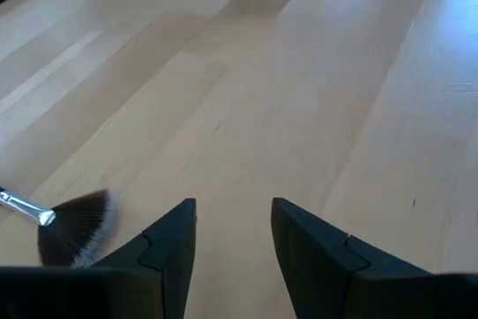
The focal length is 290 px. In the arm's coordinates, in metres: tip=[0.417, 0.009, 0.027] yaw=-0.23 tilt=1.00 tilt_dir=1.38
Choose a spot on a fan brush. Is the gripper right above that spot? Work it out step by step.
Fan brush: pixel (30, 213)
Where the gripper would land: (226, 243)
Error right in the image ~ -0.104 m
Error up in the image ~ 0.020 m
Image right, in the arm's axes = (cos(yaw), sin(yaw)) = (cos(-0.23), sin(-0.23)) = (0.974, -0.228)
Image up, in the arm's axes = (-sin(yaw), cos(yaw)) = (0.228, 0.974)
Move = error right * image right + error up * image up = -0.104 * (0.974, -0.228) + 0.020 * (0.228, 0.974) = (-0.097, 0.043) m
Goal = tip + move = (0.417, 0.009) + (-0.097, 0.043) = (0.320, 0.052) m
Distance to move = sqrt((-0.097)**2 + 0.043**2) = 0.106 m
Lined up (within 0.02 m)? 0.106 >= 0.02, so no
